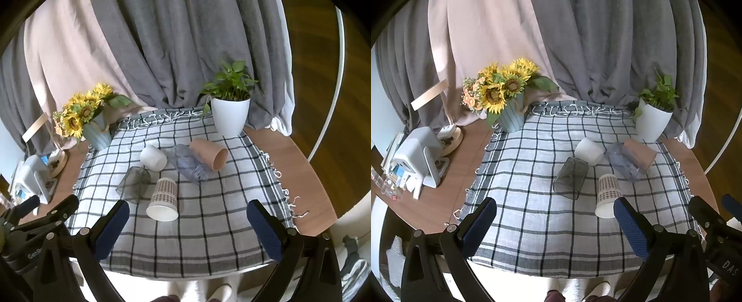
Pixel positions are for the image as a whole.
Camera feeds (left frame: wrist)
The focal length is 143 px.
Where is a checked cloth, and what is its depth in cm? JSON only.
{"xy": [208, 232], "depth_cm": 29.4}
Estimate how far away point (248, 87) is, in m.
0.46
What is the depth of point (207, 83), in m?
0.39
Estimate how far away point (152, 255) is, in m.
0.26
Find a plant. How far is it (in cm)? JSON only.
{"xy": [230, 109], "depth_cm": 41.5}
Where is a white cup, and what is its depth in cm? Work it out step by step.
Location: (153, 158)
Opposite edges: (142, 151), (164, 167)
Apparent span = sqrt((164 - 142)^2 + (167 - 151)^2) = 27 px
Actual span: about 8.3 cm
Distance = focal length * actual span / apparent span = 143 * 8.3 / 27 = 44.0 cm
